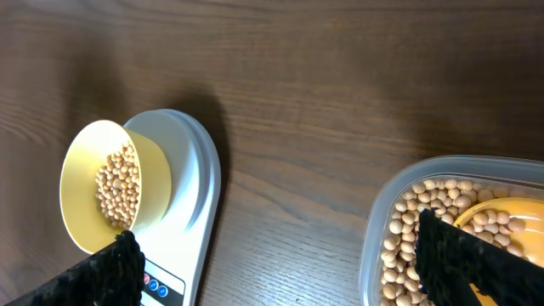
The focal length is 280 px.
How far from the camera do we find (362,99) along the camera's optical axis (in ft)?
0.769

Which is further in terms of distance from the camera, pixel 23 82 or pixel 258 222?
pixel 23 82

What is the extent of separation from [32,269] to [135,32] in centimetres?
39.2

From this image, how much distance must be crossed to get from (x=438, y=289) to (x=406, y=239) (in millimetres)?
75

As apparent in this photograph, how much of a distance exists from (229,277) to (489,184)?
229 mm

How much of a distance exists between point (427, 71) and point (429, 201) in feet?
0.373

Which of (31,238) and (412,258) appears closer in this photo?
(412,258)

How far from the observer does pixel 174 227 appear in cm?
26.4

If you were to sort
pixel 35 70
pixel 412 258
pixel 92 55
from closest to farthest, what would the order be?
1. pixel 412 258
2. pixel 92 55
3. pixel 35 70

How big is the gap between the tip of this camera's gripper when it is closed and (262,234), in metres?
0.174

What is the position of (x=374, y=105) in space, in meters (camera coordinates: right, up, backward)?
(0.088, 0.038, -0.230)

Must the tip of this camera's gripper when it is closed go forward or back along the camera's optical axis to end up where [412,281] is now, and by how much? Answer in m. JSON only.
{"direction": "forward", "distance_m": 0.057}

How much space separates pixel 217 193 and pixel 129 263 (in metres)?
0.187

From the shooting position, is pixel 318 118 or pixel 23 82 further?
pixel 23 82

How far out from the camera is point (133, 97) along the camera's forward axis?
0.356 m

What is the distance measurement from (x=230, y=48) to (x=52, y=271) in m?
0.410

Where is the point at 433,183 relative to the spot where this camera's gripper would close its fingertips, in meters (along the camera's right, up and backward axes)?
(0.091, 0.017, -0.057)

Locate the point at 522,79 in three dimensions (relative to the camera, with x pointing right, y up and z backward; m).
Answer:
(0.175, 0.050, -0.189)

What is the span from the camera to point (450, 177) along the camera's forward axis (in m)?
0.148

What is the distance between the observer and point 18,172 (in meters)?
0.467

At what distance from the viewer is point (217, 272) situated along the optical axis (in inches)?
11.02

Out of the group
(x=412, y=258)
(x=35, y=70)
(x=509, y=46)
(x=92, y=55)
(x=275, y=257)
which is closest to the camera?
(x=412, y=258)

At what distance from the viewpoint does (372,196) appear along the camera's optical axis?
22.4 cm

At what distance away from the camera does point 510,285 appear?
61 mm

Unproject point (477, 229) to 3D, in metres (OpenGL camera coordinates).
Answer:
(0.113, -0.042, -0.148)

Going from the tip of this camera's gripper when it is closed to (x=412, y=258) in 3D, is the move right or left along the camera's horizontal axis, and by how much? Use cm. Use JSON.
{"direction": "right", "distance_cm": 8.0}

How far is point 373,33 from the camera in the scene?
0.235 metres
